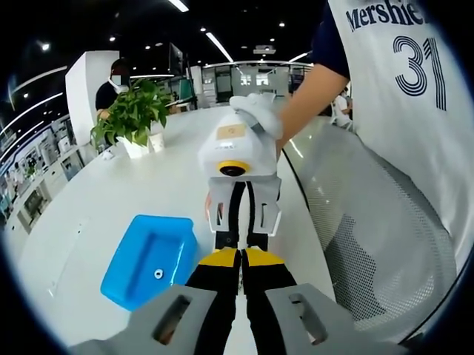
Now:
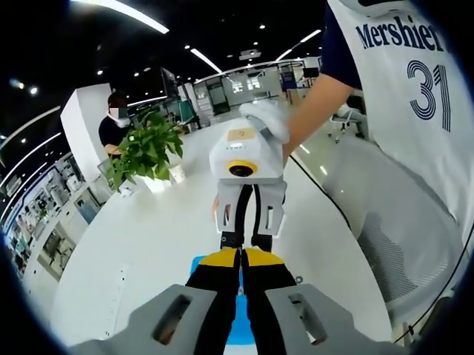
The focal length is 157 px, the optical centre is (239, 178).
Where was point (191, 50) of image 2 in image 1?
[206, 34]
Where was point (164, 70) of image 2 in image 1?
[172, 46]
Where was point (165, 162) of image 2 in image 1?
[146, 128]
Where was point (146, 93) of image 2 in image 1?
[153, 68]
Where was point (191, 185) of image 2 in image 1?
[169, 156]
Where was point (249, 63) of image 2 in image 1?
[262, 58]
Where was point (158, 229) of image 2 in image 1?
[122, 190]
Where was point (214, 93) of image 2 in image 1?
[221, 81]
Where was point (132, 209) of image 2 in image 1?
[108, 171]
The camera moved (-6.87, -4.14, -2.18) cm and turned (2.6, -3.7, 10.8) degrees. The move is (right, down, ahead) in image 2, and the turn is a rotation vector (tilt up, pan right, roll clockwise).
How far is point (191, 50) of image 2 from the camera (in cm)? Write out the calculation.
In image 1: (206, 34)
Lens distortion: too large to triangulate
Depth ~ 298.0 cm
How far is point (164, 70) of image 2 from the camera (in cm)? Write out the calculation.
In image 1: (172, 46)
Lens distortion: too large to triangulate
Depth ~ 117.7 cm
